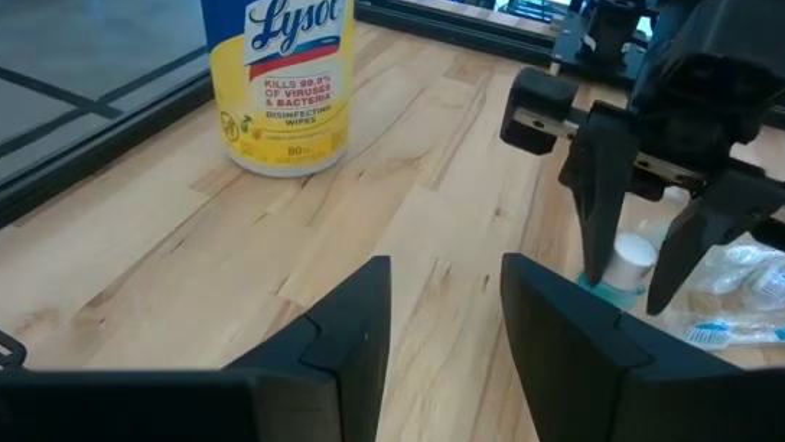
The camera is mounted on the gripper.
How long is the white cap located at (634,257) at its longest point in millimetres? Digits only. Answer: 28
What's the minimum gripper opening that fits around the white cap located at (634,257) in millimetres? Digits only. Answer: 18
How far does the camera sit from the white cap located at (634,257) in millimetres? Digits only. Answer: 226
